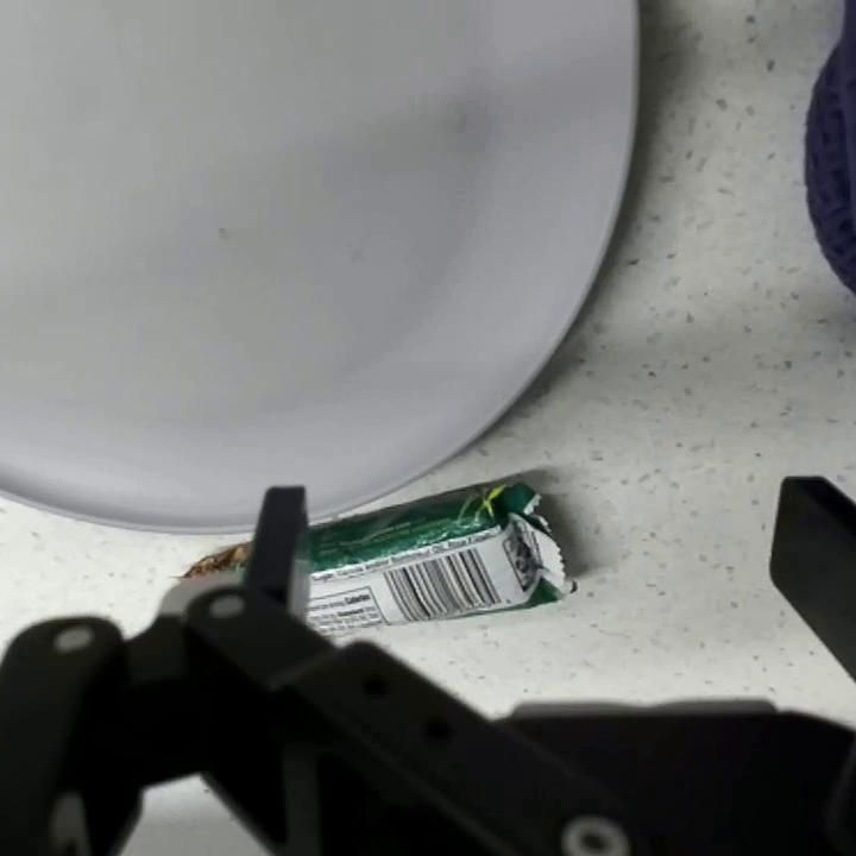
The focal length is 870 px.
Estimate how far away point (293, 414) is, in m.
0.268
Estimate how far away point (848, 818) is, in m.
0.071
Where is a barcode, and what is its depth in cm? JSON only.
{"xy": [442, 586], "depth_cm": 27.5}
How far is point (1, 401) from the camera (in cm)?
27.7
